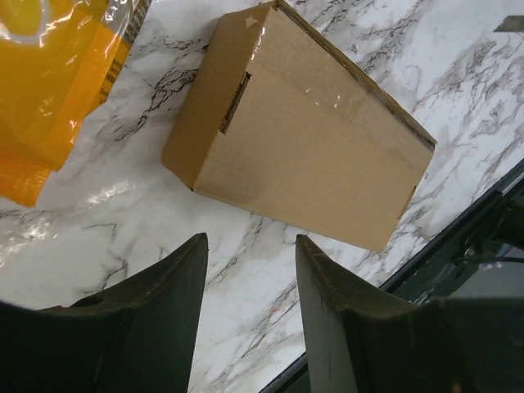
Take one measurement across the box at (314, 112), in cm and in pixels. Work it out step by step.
Real size: about 9.7 cm
Edges: (269, 216), (341, 53)
Apparent size = sqrt((341 - 269)^2 + (216 - 53)^2) = 178 px
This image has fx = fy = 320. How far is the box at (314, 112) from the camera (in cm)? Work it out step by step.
Depth = focal length * real size / apparent size = 320 * 9.7 / 178 = 17.4 cm
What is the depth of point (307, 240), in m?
0.134
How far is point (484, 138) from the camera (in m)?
0.397
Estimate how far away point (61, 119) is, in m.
0.103
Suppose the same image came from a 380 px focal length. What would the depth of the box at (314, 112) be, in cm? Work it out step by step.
Depth = focal length * real size / apparent size = 380 * 9.7 / 178 = 20.7 cm
